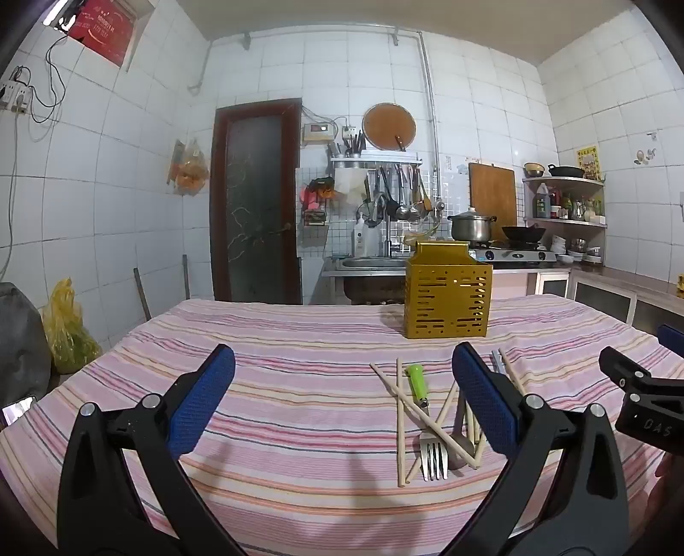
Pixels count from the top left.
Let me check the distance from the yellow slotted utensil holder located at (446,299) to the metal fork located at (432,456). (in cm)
I get 29.1 cm.

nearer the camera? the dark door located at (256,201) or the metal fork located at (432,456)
Should be the metal fork.

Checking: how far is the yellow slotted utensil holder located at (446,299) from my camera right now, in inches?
Looks like 16.7 in.

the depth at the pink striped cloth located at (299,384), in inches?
Estimated at 11.9 in.

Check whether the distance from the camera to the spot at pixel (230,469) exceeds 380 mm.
Nope

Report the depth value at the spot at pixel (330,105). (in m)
1.576 m from the camera.

